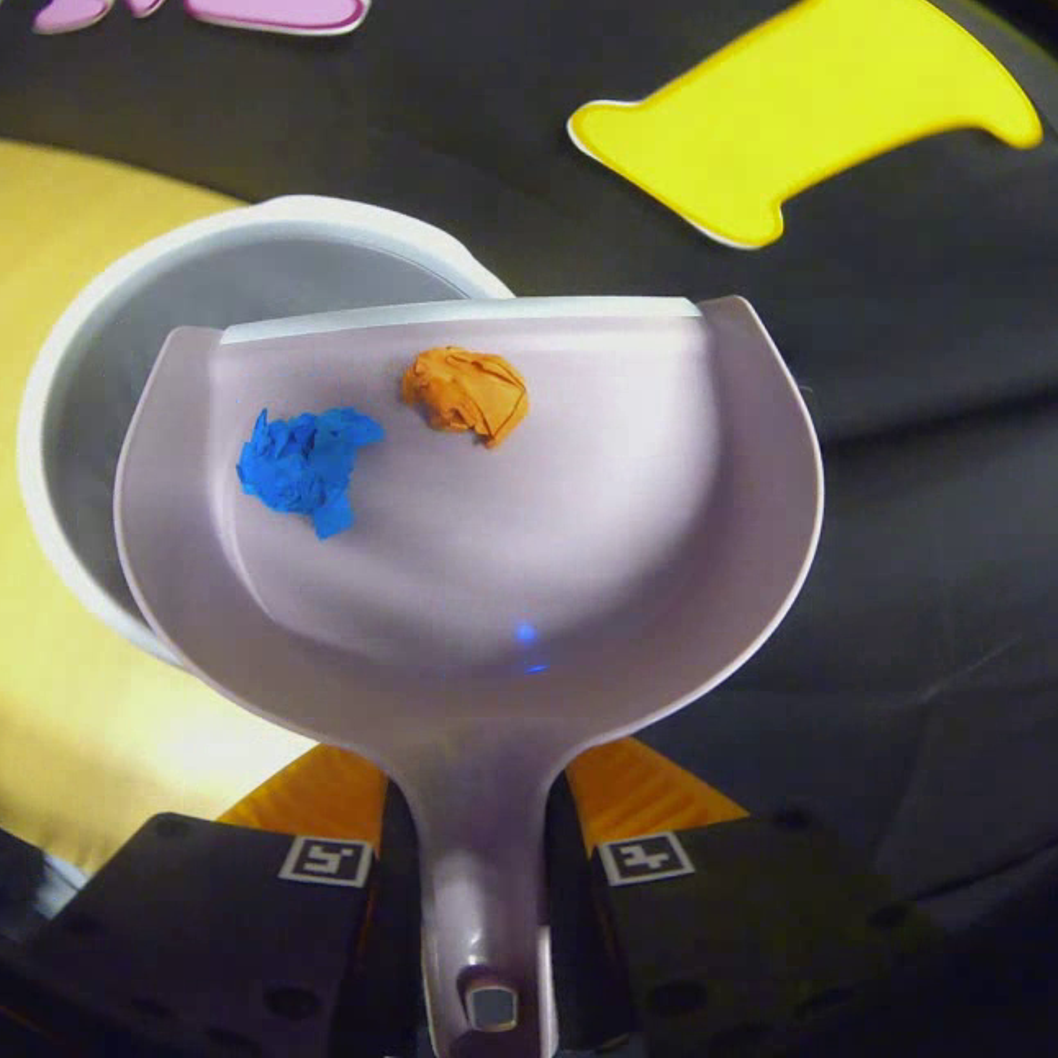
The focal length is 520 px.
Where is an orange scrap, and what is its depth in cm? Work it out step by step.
Pixel: (467, 392)
Opposite edges: (406, 369), (525, 414)
Span in pixels = sqrt((525 - 406)^2 + (414 - 369)^2) = 127 px
Physical span: about 3.8 cm
Depth = focal length * physical span / span in pixels = 520 * 3.8 / 127 = 15.6 cm
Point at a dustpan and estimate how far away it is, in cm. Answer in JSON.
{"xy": [488, 567], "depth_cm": 15.0}
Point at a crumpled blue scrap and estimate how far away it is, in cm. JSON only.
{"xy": [305, 464], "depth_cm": 15.1}
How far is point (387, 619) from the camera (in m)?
0.145
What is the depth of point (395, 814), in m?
0.082
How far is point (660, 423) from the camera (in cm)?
15.5
